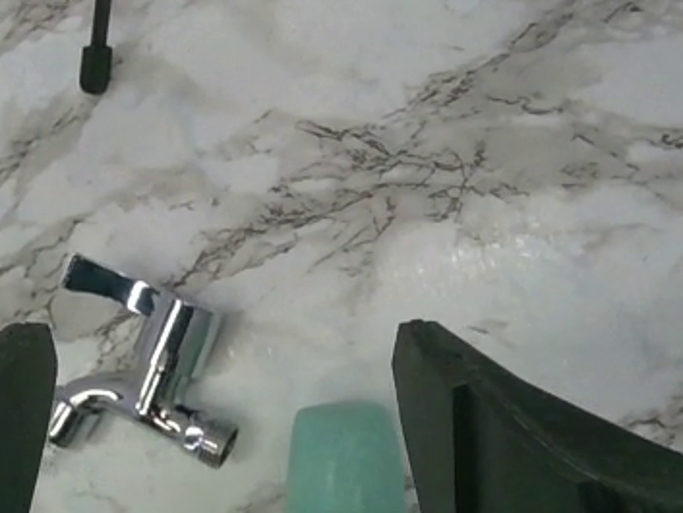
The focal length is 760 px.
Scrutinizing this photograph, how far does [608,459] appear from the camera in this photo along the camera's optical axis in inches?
3.27

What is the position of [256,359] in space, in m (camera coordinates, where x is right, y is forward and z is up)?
(-0.036, 0.318, -0.043)

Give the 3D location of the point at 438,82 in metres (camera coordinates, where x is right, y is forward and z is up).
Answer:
(0.040, 0.325, 0.073)

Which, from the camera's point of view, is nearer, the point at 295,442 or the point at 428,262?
the point at 295,442

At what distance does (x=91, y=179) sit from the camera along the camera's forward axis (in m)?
0.333

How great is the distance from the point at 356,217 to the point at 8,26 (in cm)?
19.2

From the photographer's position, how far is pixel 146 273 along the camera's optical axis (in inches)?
12.83

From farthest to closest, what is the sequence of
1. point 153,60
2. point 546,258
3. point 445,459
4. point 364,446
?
1. point 153,60
2. point 546,258
3. point 364,446
4. point 445,459

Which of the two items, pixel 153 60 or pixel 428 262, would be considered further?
pixel 153 60

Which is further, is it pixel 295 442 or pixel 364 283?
pixel 364 283

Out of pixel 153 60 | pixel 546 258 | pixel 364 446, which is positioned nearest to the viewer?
pixel 364 446

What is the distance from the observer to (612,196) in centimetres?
31.4

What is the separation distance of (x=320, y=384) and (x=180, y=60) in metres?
0.156

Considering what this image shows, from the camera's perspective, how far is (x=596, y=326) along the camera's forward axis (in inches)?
12.14

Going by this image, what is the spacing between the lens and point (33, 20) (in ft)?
1.131

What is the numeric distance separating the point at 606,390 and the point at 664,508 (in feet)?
0.851

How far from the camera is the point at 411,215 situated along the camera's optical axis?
319 millimetres

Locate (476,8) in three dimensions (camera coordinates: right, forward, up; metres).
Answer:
(0.057, 0.327, 0.105)

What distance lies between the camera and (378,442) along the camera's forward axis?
10.70 inches

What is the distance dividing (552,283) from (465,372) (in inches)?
8.13

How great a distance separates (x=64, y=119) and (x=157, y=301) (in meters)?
0.106

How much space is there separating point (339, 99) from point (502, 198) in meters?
0.080

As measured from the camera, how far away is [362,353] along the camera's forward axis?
314mm
